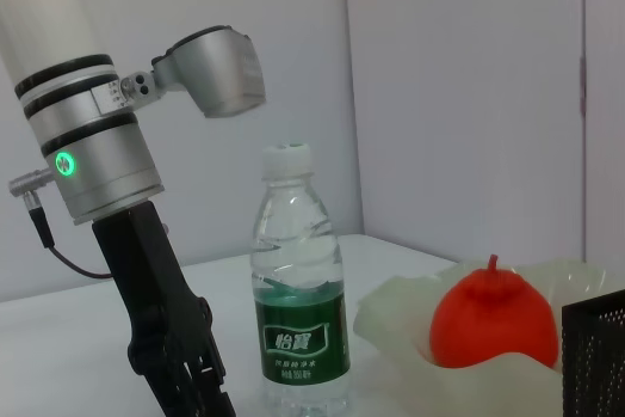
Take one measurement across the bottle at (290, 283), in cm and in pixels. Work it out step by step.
Actual span ≈ 5.7 cm
Opposite edges: (253, 286), (343, 280)
Span in the image = √((343 - 253)² + (286 - 280)²) = 90 px
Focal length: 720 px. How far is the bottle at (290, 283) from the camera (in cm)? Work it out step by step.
Depth = focal length · actual span / span in the image = 720 · 5.7 / 90 = 45.6 cm
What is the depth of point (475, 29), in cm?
70.6
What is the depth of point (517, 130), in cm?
68.0
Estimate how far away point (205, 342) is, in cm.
44.3
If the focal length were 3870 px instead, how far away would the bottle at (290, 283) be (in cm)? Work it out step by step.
Depth = focal length · actual span / span in the image = 3870 · 5.7 / 90 = 245.1 cm
